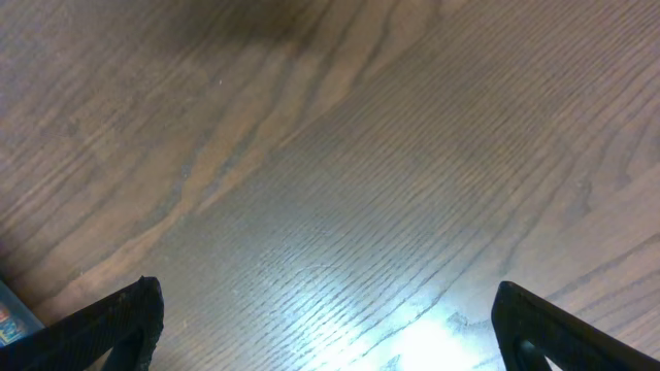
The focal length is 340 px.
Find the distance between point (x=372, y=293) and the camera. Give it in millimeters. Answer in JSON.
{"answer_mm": 254}
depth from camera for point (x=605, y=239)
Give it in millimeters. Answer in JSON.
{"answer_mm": 253}
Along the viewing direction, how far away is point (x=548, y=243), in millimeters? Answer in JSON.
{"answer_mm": 252}
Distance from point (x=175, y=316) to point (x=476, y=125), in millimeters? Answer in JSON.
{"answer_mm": 264}
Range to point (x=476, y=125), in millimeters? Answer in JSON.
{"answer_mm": 239}
